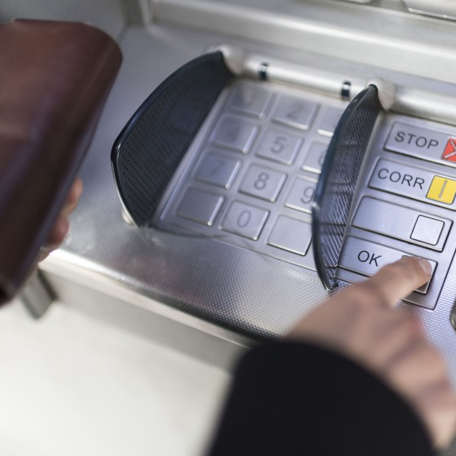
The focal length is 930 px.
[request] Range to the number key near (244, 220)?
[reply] About 41 cm
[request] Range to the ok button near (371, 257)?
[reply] About 39 cm
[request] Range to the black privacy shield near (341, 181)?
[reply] About 38 cm
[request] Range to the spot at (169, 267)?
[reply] About 41 cm
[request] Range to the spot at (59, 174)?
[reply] About 34 cm
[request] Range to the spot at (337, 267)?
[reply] About 40 cm
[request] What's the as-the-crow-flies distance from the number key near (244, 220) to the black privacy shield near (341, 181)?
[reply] About 5 cm
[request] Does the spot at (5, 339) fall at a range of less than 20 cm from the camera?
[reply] No
